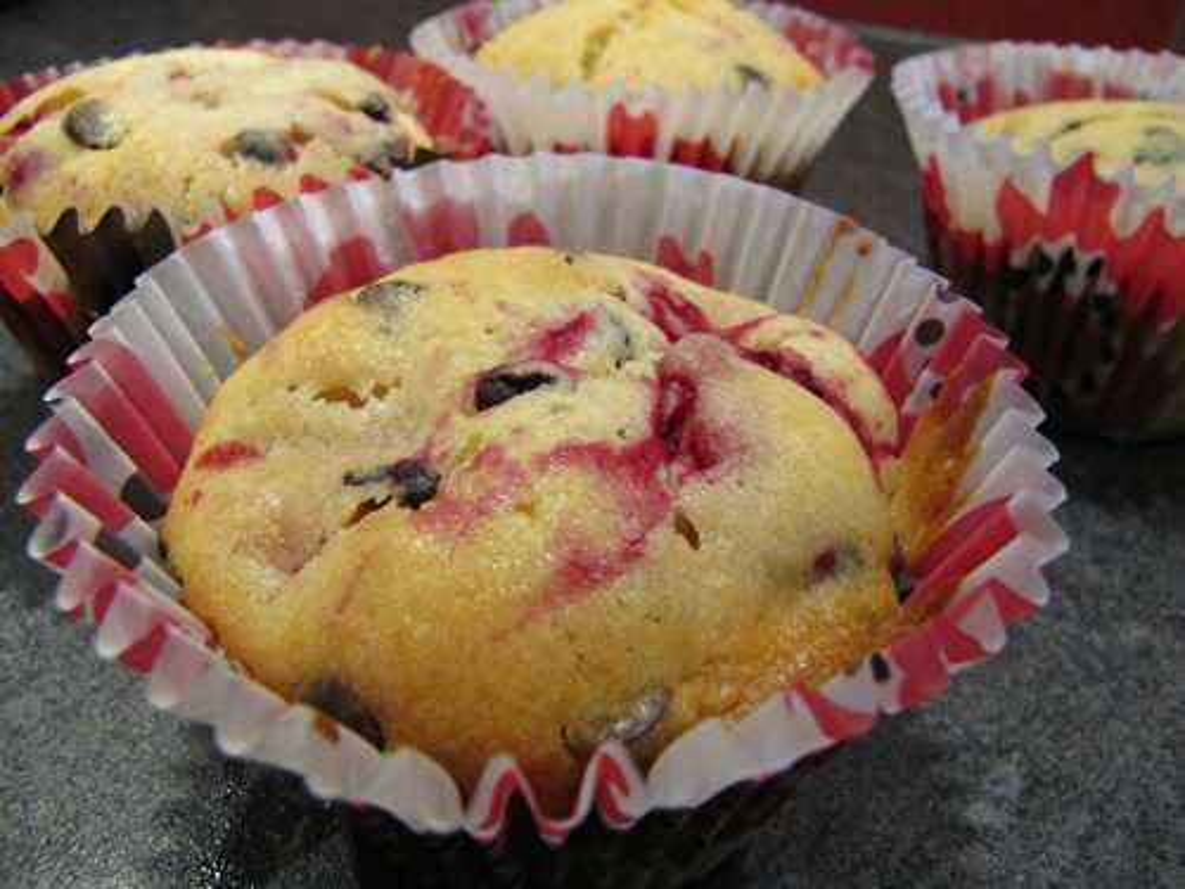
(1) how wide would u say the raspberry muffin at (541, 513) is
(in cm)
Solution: 5.0
